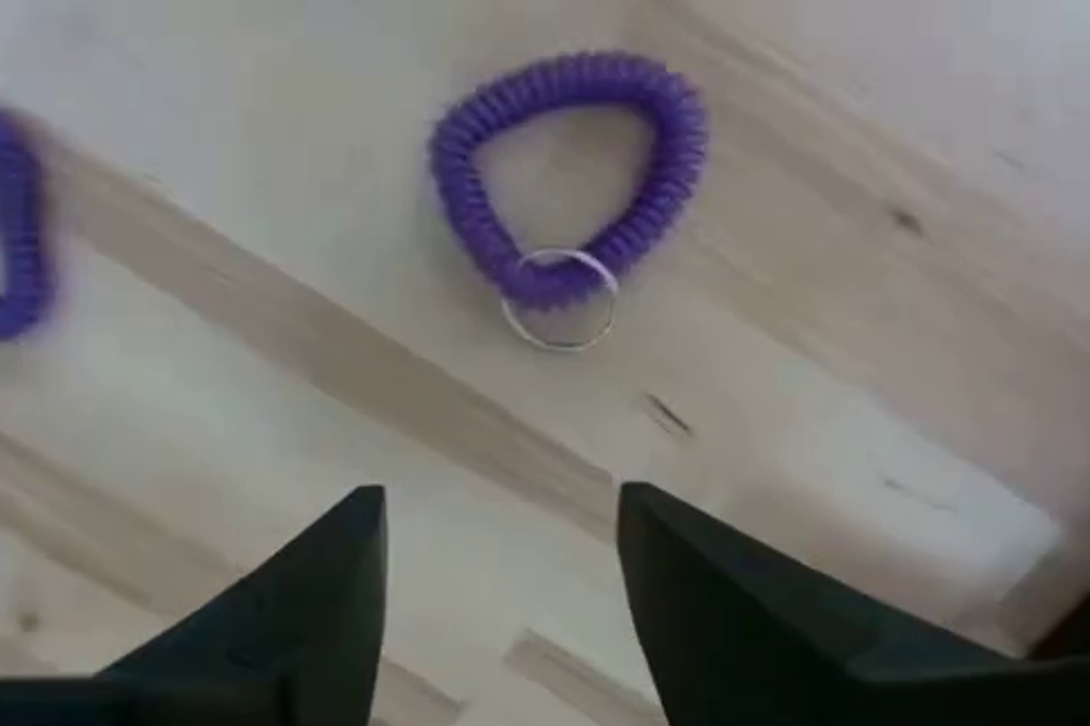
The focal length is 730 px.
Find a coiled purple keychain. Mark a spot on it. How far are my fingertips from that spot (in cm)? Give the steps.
Where the fingertips would meet: pixel (517, 528), depth ≈ 10.9 cm
Coiled purple keychain: pixel (588, 79), depth ≈ 14.0 cm
Ahead = object depth − fingertip depth = 14.0 − 10.9 = 3.1 cm
Right of the fingertips ≈ 1.7 cm
Down from the fingertips ≈ -8.1 cm
Distance = √(ahead² + right² + down²) = √(3.1² + 1.7² + (-8.1)²) = 8.8 cm
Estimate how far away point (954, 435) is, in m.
0.15
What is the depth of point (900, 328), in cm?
14.7
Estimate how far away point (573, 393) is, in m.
0.16
